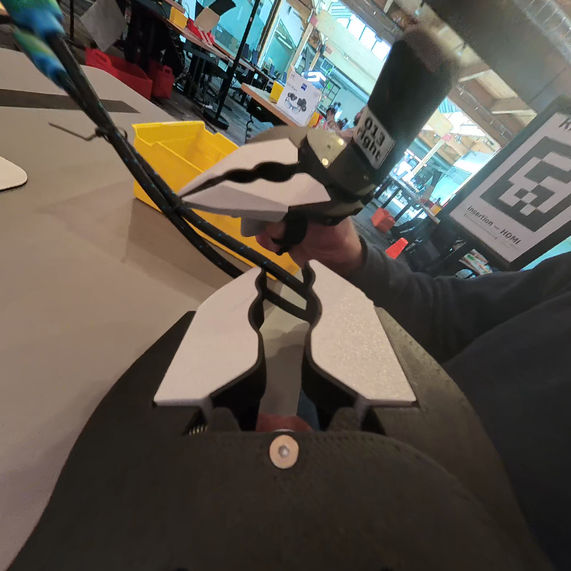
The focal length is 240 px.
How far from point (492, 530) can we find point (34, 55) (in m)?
0.18

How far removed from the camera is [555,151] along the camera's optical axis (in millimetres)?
504

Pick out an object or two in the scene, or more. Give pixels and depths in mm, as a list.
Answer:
- green plugs [34,37]: 80 mm

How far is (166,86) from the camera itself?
281.8cm

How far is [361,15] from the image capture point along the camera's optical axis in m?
4.88

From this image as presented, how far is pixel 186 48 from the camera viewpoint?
8.436 feet

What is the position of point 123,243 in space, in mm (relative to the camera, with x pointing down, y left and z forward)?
(-54, 208, 309)

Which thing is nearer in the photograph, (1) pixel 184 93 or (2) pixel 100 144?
(2) pixel 100 144

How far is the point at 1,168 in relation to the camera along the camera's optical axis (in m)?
0.28

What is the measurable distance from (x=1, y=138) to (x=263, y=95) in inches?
66.73

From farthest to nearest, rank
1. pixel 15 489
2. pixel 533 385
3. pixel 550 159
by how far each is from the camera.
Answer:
1. pixel 550 159
2. pixel 533 385
3. pixel 15 489

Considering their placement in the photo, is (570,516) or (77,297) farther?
(77,297)

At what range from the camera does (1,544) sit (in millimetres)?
132

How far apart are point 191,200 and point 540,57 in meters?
4.66

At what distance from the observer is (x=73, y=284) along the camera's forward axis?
24.4cm

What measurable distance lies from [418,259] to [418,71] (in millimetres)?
2718

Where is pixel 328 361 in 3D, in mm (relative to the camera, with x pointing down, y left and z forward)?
(23, -13, 72)

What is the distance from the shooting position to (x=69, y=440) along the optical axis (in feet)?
0.56
